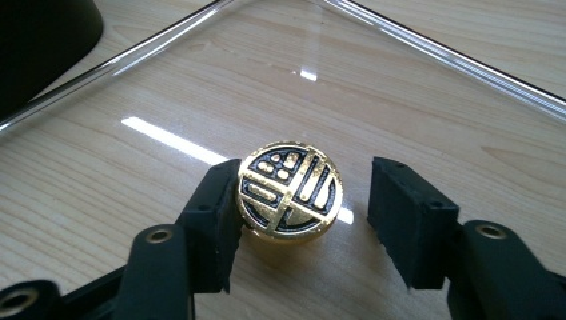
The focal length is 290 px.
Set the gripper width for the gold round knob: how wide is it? 0.035 meters
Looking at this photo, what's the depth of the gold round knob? 0.096 meters
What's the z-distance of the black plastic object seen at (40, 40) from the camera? 0.145 meters
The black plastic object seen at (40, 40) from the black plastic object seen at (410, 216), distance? 0.186 meters
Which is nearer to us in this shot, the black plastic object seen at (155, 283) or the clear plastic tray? the black plastic object
